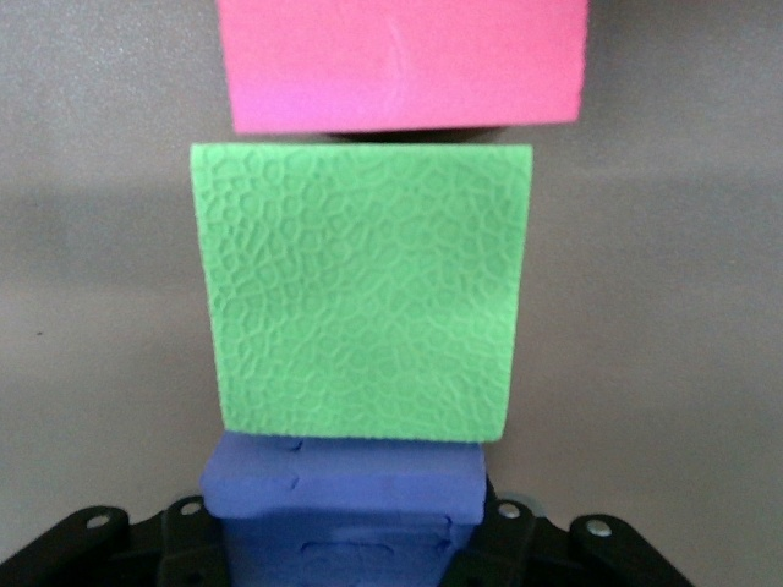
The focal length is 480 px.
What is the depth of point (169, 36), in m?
0.13
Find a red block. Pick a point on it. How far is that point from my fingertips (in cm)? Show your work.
Where the fingertips would meet: pixel (365, 478), depth ≈ 16.4 cm
Red block: pixel (401, 62), depth ≈ 9.0 cm
Forward = object depth - fingertip depth = 9.0 - 16.4 = -7.4 cm
Right of the fingertips ≈ 1.2 cm
Down from the fingertips ≈ -10.7 cm
Straight-line distance = √(forward² + right² + down²) = √((-7.4)² + 1.2² + (-10.7)²) = 13.1 cm
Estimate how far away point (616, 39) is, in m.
0.12
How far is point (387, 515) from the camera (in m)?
0.10
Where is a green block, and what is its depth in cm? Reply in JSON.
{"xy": [363, 290], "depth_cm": 9.1}
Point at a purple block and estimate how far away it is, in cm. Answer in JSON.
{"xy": [344, 482], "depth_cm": 9.9}
